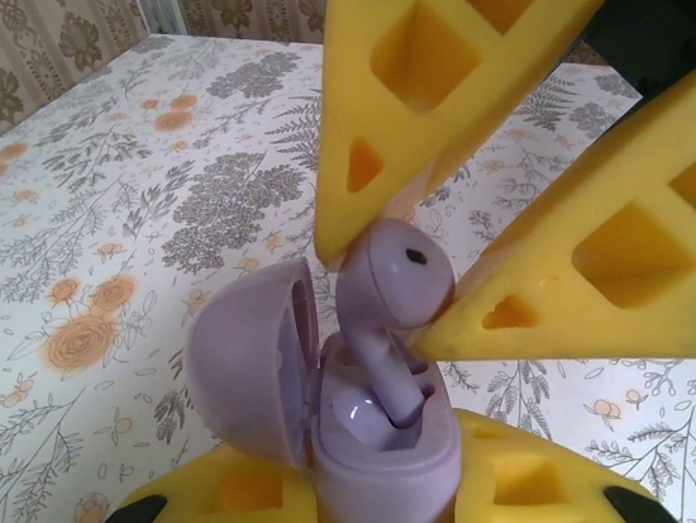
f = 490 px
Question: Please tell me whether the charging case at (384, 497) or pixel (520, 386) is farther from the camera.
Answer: Pixel (520, 386)

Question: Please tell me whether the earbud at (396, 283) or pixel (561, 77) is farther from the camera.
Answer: Pixel (561, 77)

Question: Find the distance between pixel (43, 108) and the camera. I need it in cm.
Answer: 57.7 centimetres

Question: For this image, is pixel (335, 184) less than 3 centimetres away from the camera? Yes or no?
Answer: No

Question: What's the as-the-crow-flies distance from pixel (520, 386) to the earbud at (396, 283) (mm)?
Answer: 249 millimetres

